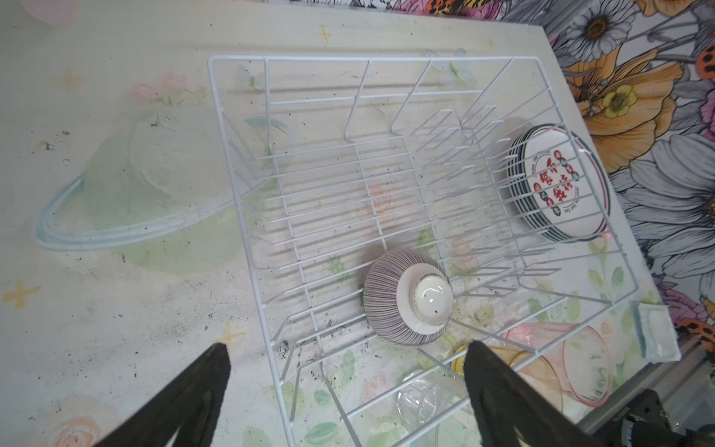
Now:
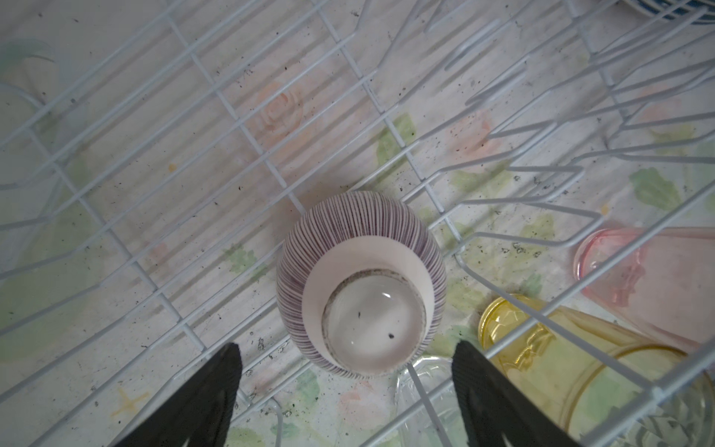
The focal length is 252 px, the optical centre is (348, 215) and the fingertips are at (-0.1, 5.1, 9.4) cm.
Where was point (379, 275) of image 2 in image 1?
[440, 278]
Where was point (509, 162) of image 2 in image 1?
[476, 270]
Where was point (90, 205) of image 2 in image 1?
[269, 203]
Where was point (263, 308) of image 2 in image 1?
[339, 299]
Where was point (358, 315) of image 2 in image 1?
[426, 294]
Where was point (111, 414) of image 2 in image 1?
[212, 339]
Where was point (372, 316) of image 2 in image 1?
[429, 298]
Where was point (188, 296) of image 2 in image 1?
[299, 275]
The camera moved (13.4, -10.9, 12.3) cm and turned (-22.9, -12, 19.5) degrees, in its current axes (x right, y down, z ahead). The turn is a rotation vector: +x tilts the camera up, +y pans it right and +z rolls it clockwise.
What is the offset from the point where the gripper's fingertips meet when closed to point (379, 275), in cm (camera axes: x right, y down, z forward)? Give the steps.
Match in image 1: (440, 278)
Lens distortion: small
Corrected for the turn = (440, 278) rotated by (22.9, 12, -19.5) degrees = (506, 130)
Disparity in y = 130 − 275 = -145 px
Pixels from centre = 130 − 215 = -85 px
Depth = (focal length × move down − pixels from centre × move ahead) ÷ disparity = (252 × (-10.9) − (-85) × 12.3) ÷ (-145) = (-2746.8 − (-1045.5)) ÷ (-145) = -1701.3 ÷ (-145) = 11.7 cm
Right of the camera ≈ 1.4 cm
Down from the camera ≈ 2.6 cm
Offset = (right, down, depth) − fingertips = (1.4, 2.6, 11.7) − (-0.1, 5.1, 9.4) = (1.5, -2.5, 2.3) cm
Would closing now pinch that exact spot? no
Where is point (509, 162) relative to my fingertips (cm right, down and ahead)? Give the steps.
Match in image 1: (476, 270)
Lens distortion: small, but non-square pixels can throw off triangulation
Depth by eye ≈ 20.2 cm
Right of the camera ≈ 13.0 cm
Down from the camera ≈ -4.0 cm
Offset = (right, down, depth) − fingertips = (13.0, -4.0, 20.2) − (-0.1, 5.1, 9.4) = (13.1, -9.1, 10.8) cm
Would closing now pinch that exact spot? no
